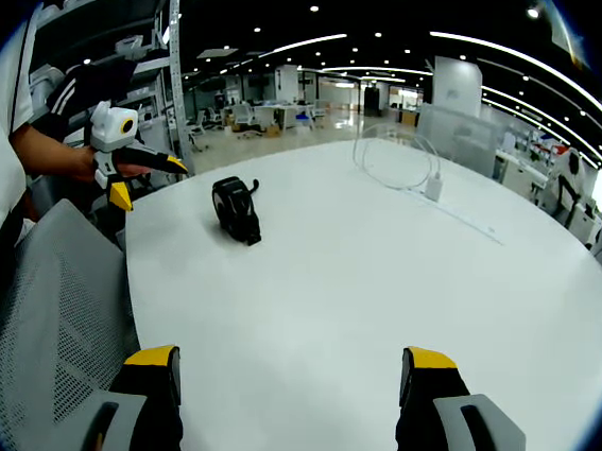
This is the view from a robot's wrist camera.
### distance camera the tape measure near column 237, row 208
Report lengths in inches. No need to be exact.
Approximately 12 inches

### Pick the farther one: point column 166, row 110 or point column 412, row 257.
Point column 166, row 110

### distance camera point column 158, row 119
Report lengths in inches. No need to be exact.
Approximately 38 inches

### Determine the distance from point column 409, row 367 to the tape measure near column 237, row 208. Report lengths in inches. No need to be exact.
Approximately 11 inches

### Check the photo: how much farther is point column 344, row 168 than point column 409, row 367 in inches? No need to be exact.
Approximately 20 inches

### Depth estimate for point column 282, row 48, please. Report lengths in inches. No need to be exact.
Approximately 166 inches

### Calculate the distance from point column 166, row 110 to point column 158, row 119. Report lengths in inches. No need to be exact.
Approximately 5 inches

